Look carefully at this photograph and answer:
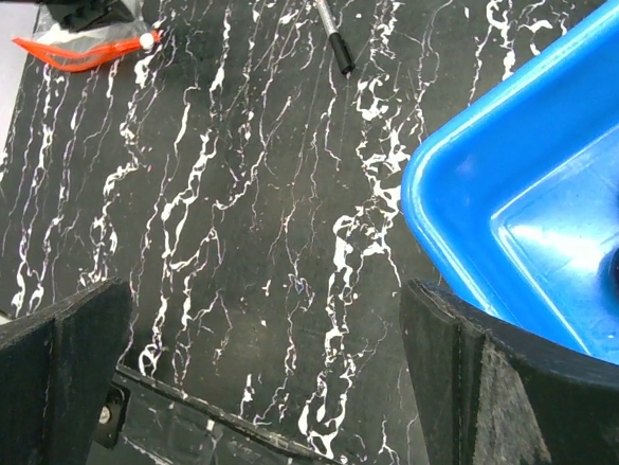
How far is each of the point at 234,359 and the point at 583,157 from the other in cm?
35.2

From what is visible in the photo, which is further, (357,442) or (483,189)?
(357,442)

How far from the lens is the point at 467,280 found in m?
0.258

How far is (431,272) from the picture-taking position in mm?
390

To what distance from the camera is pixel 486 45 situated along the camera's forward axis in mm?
396

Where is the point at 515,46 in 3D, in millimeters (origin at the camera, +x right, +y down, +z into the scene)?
(171, -154, 387)

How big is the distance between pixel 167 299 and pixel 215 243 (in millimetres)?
87

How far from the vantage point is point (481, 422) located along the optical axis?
0.302ft

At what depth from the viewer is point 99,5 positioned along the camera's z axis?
489mm

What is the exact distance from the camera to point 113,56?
1.933ft

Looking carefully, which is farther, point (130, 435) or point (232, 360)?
point (130, 435)

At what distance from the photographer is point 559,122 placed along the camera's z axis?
31.2cm

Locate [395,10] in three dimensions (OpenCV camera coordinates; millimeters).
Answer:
(80, -210, 436)

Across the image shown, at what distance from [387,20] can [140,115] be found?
12.36 inches

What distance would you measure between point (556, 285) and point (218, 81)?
39.2cm

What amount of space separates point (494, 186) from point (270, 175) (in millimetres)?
217

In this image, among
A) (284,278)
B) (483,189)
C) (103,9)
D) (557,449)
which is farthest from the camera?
(103,9)

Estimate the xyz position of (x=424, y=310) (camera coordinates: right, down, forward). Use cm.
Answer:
(3.1, 2.1, 12.5)

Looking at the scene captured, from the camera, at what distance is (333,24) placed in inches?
17.95

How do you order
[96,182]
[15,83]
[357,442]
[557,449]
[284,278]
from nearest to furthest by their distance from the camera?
[557,449] → [357,442] → [284,278] → [96,182] → [15,83]

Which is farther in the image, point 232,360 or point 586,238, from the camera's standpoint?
point 232,360

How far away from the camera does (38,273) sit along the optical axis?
60.2 cm

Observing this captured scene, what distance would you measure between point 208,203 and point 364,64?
21.5 centimetres
